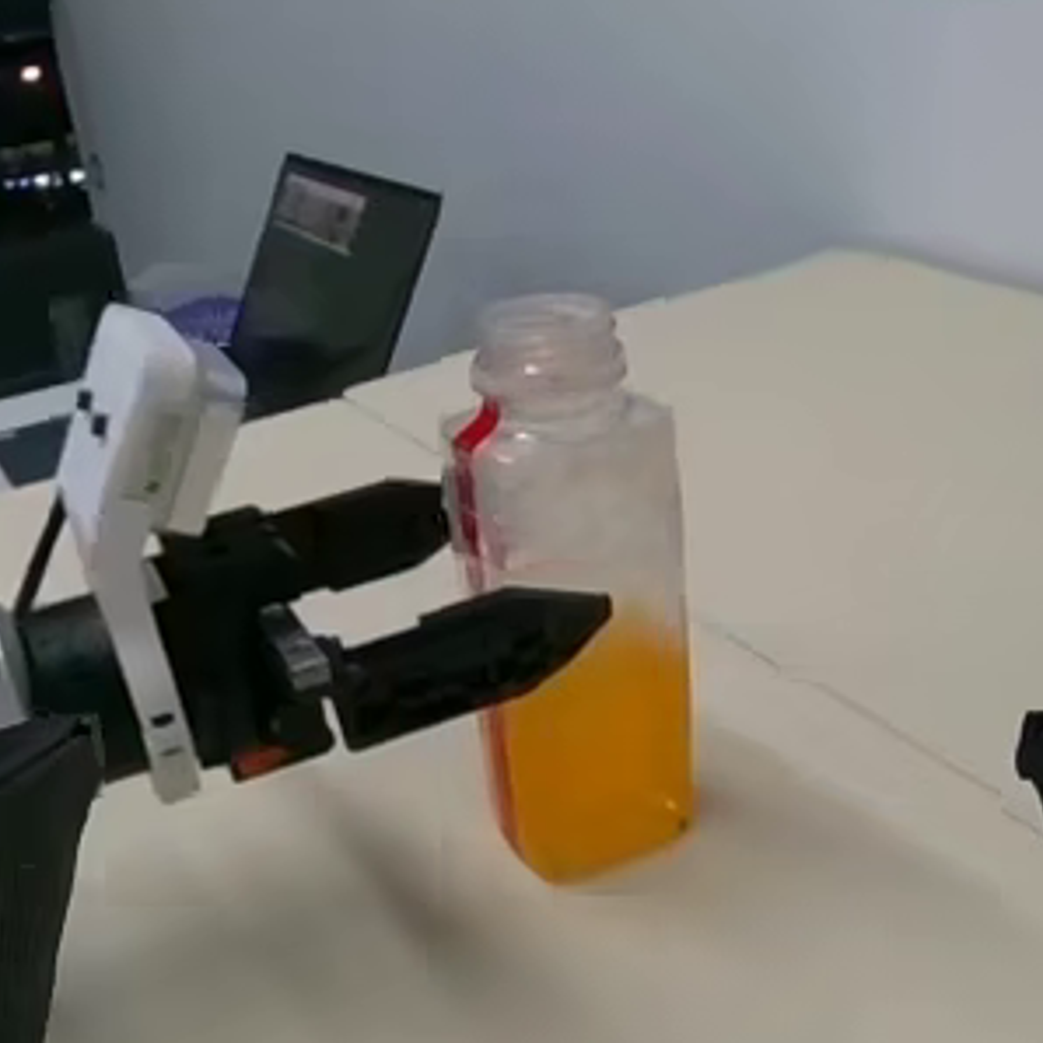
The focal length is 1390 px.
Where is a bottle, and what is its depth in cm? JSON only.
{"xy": [561, 467], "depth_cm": 35.1}
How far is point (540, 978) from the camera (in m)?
0.363
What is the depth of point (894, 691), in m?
0.449
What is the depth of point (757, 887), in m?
0.380
